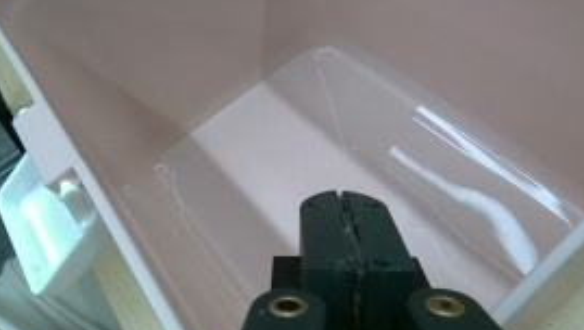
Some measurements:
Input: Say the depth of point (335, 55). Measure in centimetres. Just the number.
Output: 30.3
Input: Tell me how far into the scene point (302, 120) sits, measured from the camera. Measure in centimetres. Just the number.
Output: 27.9
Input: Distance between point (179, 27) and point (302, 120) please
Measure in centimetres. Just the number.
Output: 8.4
